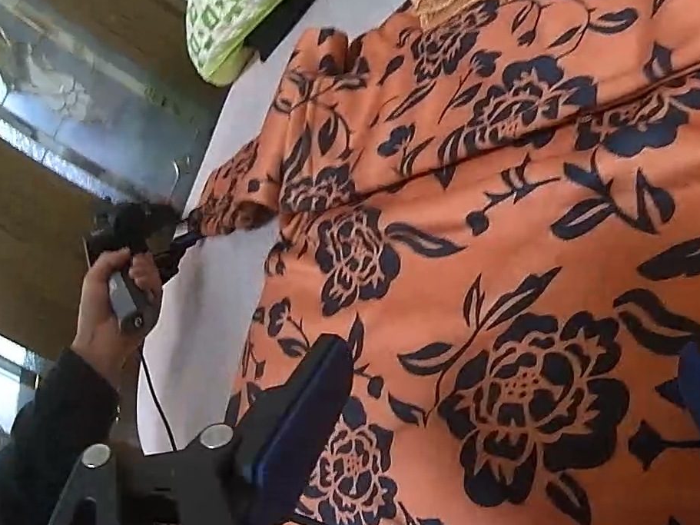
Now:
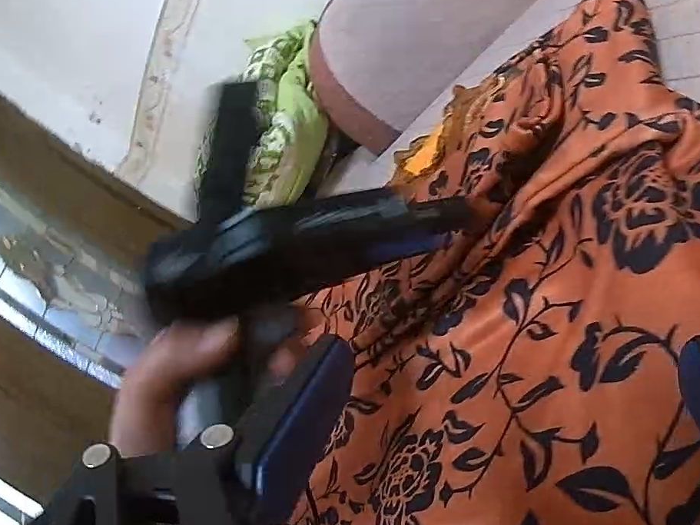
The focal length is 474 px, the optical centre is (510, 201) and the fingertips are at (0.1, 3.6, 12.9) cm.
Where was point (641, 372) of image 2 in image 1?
out of view
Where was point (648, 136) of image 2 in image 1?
out of view
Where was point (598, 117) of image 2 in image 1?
out of view
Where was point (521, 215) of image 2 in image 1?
out of view
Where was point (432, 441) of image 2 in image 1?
[591, 335]
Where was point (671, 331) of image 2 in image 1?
out of view
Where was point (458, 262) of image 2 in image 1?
[666, 50]
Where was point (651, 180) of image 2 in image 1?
out of view
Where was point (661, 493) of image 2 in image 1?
out of view
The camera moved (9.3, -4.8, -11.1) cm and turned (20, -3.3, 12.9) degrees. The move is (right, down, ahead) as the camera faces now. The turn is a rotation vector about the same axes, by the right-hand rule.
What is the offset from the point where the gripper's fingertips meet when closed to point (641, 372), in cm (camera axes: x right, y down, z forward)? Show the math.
Same point in image 1: out of view, so can't triangulate
Depth ≈ 15.3 cm
Right of the camera ≈ 4.6 cm
Down from the camera ≈ 5.9 cm
Offset = (right, down, depth) - fingertips = (4.6, 5.9, 15.3) - (0.1, 3.6, 12.9) = (4.5, 2.3, 2.4) cm
Between the fingers? no
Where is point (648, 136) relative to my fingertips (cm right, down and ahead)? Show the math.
Same point in image 1: out of view, so can't triangulate
Depth ≈ 20.9 cm
Right of the camera ≈ 6.4 cm
Down from the camera ≈ -3.0 cm
Offset = (right, down, depth) - fingertips = (6.4, -3.0, 20.9) - (0.1, 3.6, 12.9) = (6.3, -6.6, 8.0) cm
Between the fingers? no
